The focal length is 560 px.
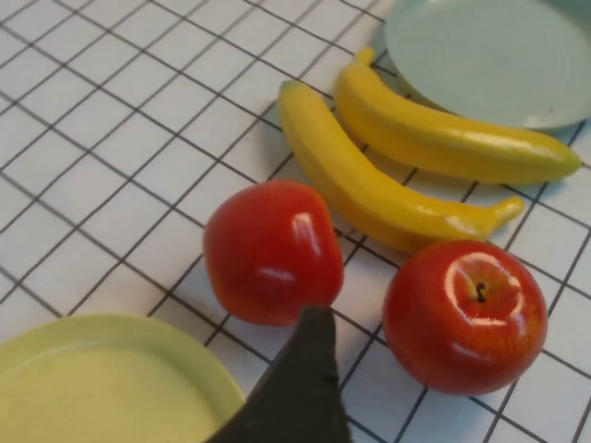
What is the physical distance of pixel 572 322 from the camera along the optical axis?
32.9 centimetres

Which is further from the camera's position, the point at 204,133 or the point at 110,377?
the point at 204,133

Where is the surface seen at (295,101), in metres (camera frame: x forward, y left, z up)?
(0.389, -0.002, 0.089)

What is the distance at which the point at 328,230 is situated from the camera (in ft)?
0.96

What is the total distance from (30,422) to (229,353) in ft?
0.37

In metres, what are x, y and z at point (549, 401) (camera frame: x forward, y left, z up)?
(0.308, -0.141, -0.095)

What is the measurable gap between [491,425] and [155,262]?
21.9cm

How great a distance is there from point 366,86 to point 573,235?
16.6cm

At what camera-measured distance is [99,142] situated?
1.338 feet

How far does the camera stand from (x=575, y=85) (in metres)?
0.40

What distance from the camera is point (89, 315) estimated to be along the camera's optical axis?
0.33 meters

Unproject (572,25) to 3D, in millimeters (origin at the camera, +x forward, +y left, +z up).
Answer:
(430, -215, 156)

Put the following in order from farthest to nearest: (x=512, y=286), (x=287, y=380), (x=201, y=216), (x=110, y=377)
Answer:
1. (x=201, y=216)
2. (x=110, y=377)
3. (x=512, y=286)
4. (x=287, y=380)

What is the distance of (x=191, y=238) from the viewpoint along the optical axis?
1.197 ft

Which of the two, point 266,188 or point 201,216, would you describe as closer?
point 266,188

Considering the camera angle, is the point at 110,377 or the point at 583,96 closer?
the point at 110,377

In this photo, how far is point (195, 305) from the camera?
341 millimetres

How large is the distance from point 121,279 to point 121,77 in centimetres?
17.5

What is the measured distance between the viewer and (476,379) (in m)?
0.26

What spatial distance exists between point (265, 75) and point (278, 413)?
385 millimetres

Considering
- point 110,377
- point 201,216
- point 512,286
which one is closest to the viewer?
point 512,286

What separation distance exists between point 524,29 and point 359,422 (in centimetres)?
31.6

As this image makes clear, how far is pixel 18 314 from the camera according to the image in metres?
0.34
